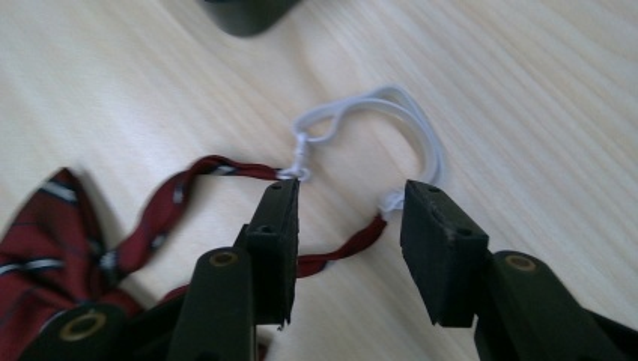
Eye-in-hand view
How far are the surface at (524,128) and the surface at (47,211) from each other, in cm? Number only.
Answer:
21.1
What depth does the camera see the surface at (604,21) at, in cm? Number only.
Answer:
13.8
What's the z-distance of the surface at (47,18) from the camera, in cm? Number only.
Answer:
15.5
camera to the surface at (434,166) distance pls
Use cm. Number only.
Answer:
14.1
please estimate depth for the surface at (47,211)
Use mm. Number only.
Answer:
143
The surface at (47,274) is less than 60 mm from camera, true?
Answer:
No
